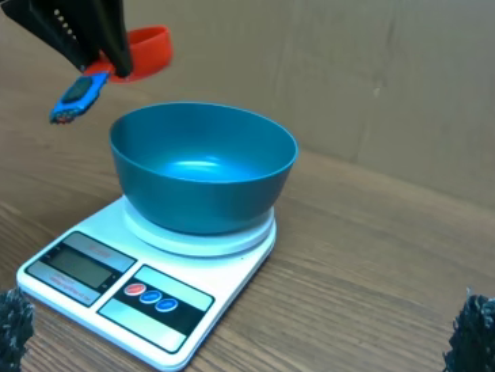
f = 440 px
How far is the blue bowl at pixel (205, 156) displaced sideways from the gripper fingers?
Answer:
To line the gripper up with the blue bowl at pixel (205, 156), it needs to move 0.046 m to the left.
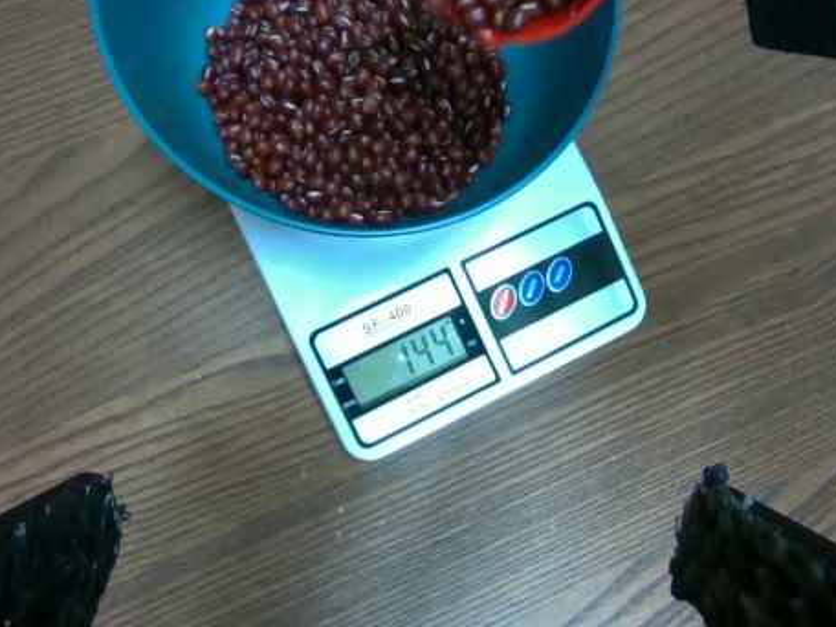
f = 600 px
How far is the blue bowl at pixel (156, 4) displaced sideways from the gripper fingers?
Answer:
To line the gripper up with the blue bowl at pixel (156, 4), it needs to move 0.089 m to the left.
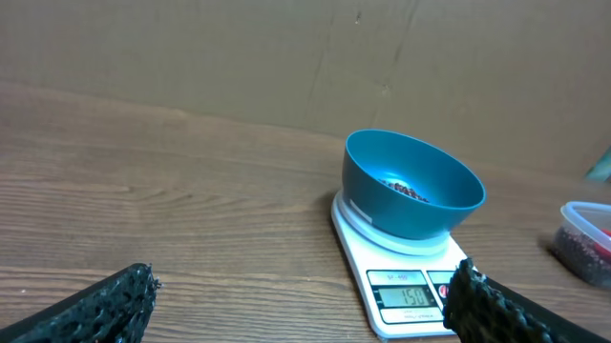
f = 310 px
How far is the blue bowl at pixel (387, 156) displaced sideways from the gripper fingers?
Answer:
To line the gripper up with the blue bowl at pixel (387, 156), it needs to move 0.114 m to the right.
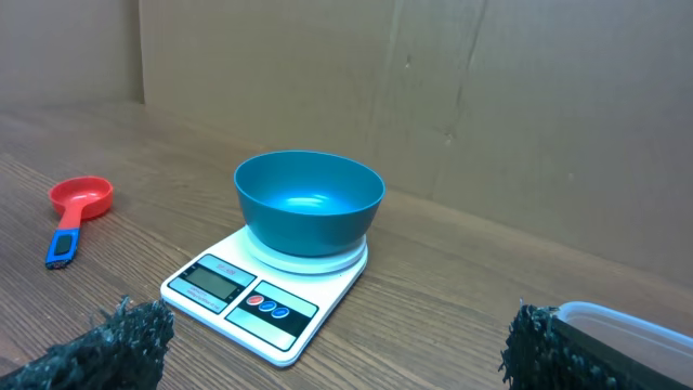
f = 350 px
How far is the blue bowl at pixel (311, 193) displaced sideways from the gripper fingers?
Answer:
To line the gripper up with the blue bowl at pixel (311, 193), it needs to move 0.046 m to the left.
